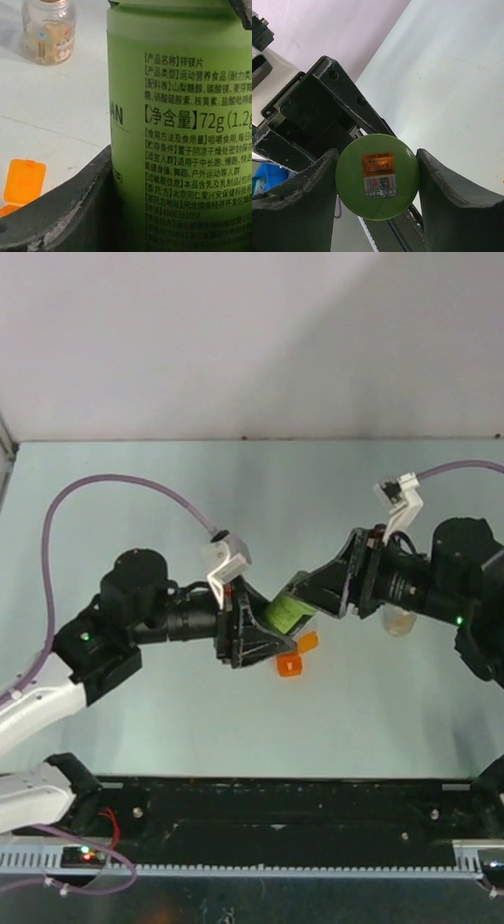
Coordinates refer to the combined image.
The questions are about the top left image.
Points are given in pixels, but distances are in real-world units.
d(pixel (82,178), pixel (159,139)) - 0.025 meters
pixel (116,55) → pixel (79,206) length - 0.038 meters
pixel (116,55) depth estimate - 0.104 meters
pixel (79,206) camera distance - 0.093 meters
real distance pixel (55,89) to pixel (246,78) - 0.365 meters
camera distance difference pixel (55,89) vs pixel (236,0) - 0.367 meters
